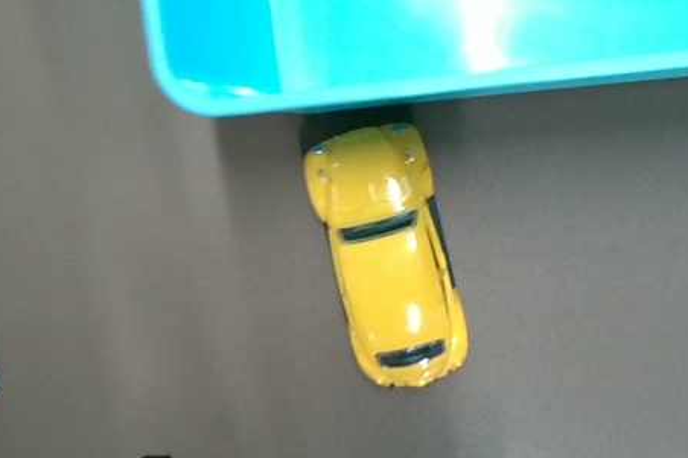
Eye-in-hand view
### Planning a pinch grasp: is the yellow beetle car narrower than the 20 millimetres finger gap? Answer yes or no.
No

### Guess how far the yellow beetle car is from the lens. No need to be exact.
In this image, the depth of the yellow beetle car is roughly 221 millimetres.

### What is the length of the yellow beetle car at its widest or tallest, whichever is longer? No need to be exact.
The estimated length of the yellow beetle car is 103 millimetres.

